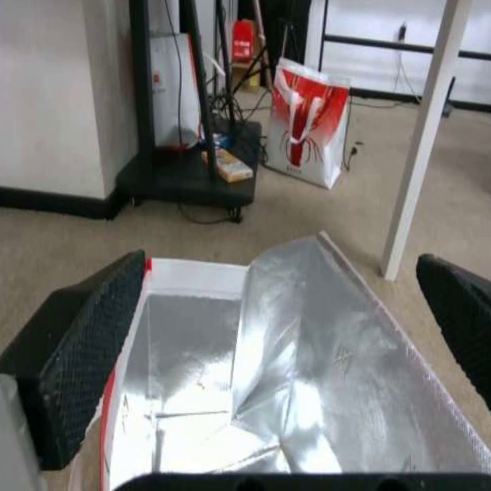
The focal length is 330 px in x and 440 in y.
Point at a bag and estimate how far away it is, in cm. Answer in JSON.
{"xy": [308, 123], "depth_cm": 116.8}
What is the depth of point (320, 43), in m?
2.508
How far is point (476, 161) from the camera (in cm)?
166.2
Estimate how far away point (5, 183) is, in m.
0.917
